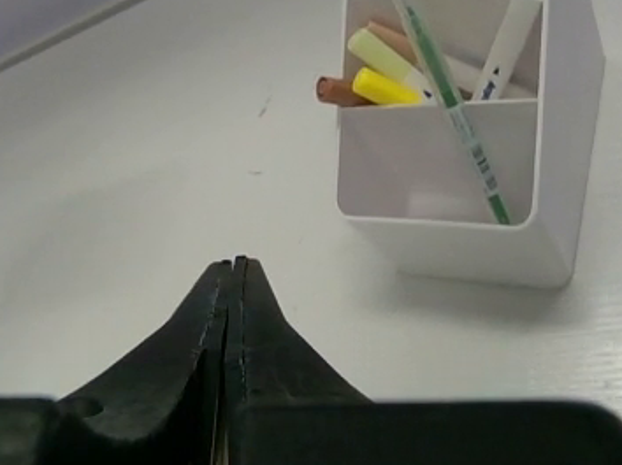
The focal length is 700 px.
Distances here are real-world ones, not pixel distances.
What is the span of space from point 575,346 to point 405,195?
11.2 centimetres

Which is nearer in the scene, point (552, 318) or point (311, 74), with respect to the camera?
point (552, 318)

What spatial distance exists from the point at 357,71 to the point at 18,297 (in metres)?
0.35

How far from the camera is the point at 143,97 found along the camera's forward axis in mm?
571

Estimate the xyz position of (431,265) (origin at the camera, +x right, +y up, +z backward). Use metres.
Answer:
(0.059, -0.016, -0.352)

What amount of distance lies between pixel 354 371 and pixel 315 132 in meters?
0.16

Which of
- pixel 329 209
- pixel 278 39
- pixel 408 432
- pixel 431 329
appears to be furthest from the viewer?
pixel 278 39

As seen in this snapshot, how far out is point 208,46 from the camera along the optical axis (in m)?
0.56

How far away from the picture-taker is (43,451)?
33mm

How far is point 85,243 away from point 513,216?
33.0 centimetres

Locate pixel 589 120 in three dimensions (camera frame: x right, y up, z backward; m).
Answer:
(0.136, 0.055, -0.347)

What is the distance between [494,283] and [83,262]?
1.012ft

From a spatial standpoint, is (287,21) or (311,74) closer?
(311,74)

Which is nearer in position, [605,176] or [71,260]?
[605,176]

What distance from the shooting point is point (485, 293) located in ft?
1.16

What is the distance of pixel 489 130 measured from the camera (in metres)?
0.30

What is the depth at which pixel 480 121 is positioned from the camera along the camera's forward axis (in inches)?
11.68

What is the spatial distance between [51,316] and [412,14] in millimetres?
344

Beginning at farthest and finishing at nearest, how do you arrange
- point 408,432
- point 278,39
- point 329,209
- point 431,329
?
point 278,39, point 329,209, point 431,329, point 408,432

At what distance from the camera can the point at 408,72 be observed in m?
0.32

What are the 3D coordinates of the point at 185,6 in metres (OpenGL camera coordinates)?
(-0.112, 0.202, -0.602)

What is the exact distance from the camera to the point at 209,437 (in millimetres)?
40

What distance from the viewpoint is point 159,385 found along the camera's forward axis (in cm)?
8.2
